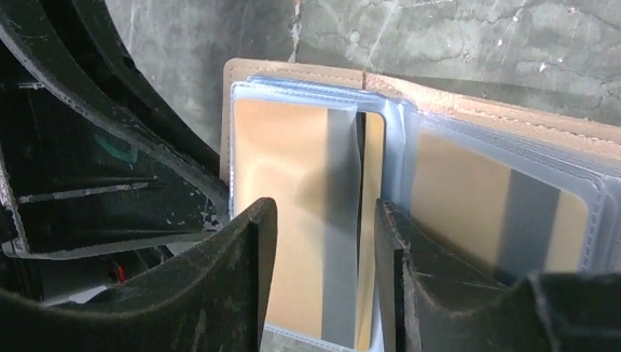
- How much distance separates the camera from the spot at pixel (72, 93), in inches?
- Roughly 6.2 in
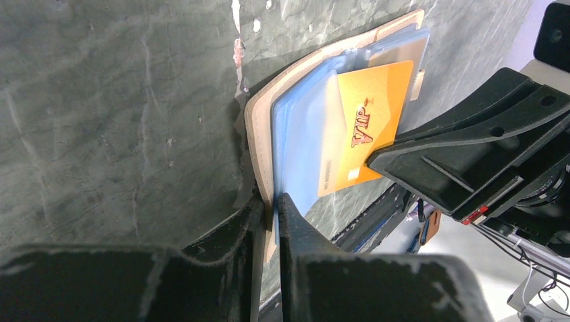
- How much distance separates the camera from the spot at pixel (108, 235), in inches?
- Roughly 4.0 in
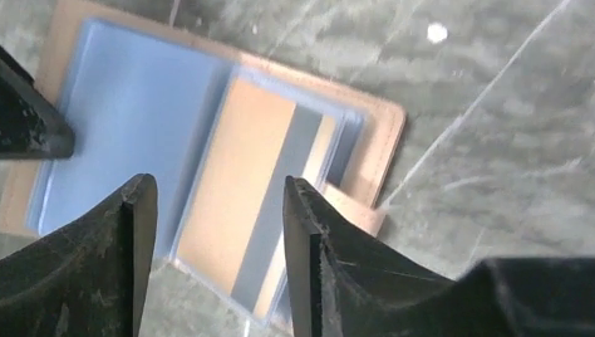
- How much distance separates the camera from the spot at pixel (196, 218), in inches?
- Roughly 9.4 in
